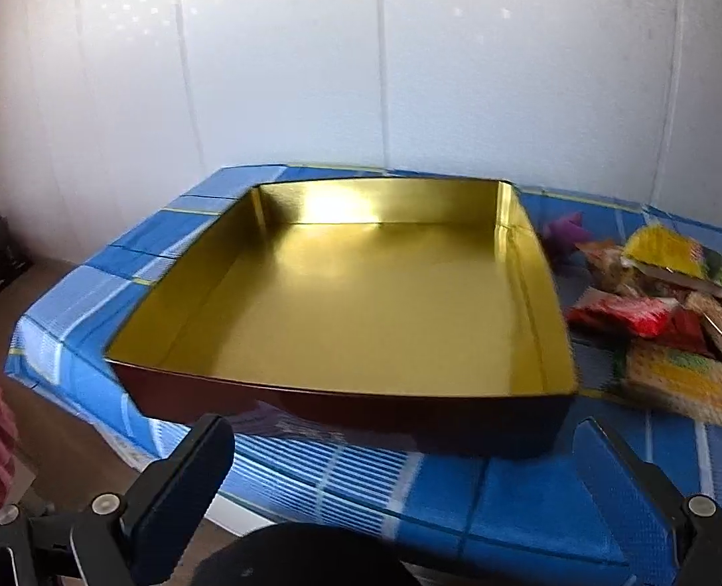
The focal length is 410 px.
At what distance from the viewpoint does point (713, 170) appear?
0.374 meters

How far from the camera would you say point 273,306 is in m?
0.328

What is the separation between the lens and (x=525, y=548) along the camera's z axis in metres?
0.154

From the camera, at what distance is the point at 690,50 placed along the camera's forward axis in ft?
1.011

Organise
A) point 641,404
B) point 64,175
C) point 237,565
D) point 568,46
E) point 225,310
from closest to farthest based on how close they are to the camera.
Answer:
point 237,565, point 641,404, point 225,310, point 568,46, point 64,175

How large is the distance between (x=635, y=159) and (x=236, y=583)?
0.586 meters

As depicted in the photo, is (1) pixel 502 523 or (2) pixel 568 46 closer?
(1) pixel 502 523

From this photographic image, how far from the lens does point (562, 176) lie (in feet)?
1.597

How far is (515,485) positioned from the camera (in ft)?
0.592

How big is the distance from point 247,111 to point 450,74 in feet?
1.139

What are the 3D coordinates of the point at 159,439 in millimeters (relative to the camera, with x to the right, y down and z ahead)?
(-141, 99, 245)

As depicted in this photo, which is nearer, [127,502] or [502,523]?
[127,502]

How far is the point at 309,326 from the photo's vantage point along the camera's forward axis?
0.303 meters

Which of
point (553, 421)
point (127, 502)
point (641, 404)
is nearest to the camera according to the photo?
point (127, 502)

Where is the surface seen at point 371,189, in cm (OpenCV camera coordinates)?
(0.9, -10.5, 40.9)

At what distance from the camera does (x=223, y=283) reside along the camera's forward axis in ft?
1.192

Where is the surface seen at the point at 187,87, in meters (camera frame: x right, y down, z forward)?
(-0.332, -0.379, 0.643)

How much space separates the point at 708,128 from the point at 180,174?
0.926 meters

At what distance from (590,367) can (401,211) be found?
9.84 inches

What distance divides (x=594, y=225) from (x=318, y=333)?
32.0 centimetres

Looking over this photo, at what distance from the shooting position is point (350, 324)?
11.81 inches

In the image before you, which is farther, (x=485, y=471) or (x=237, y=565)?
(x=485, y=471)

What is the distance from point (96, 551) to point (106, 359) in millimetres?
193
